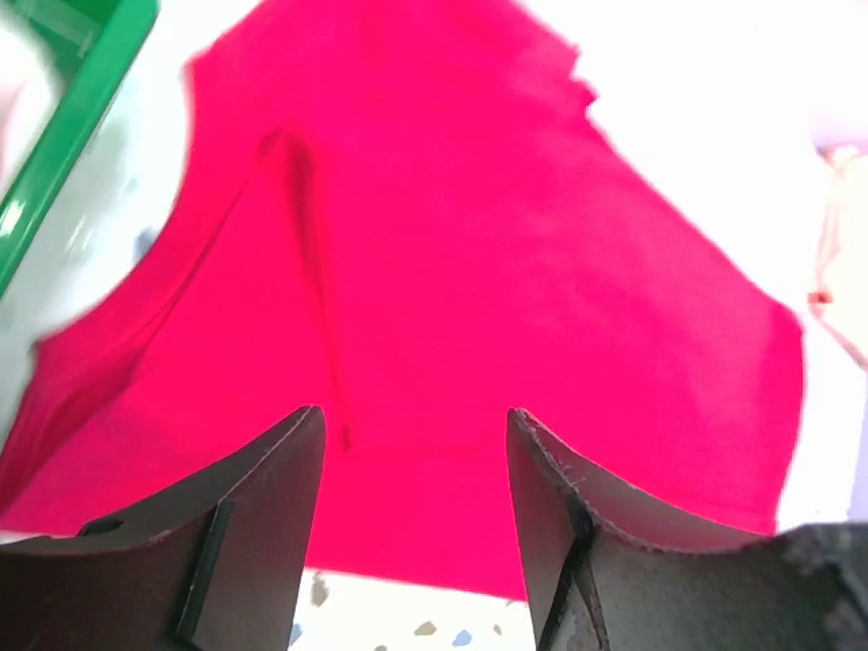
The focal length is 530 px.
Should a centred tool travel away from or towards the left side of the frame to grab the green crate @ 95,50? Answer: Towards
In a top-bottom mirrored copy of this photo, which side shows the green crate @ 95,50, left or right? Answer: Left
